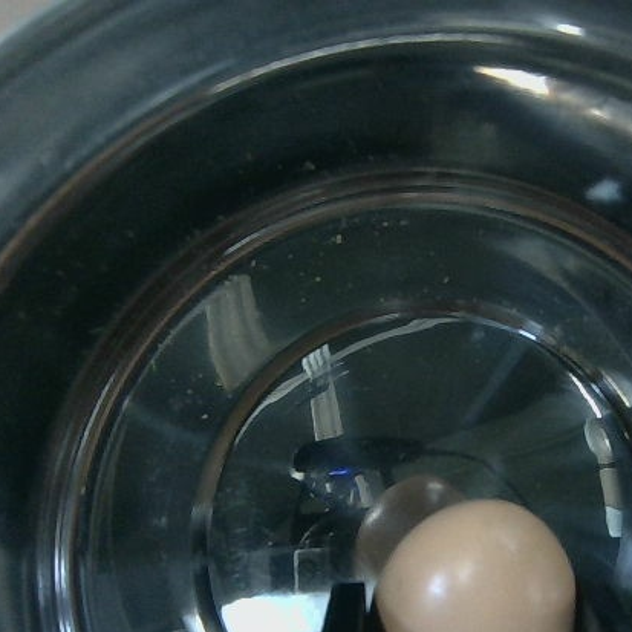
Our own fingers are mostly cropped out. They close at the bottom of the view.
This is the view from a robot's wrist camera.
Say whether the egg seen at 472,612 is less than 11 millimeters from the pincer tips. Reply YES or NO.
NO

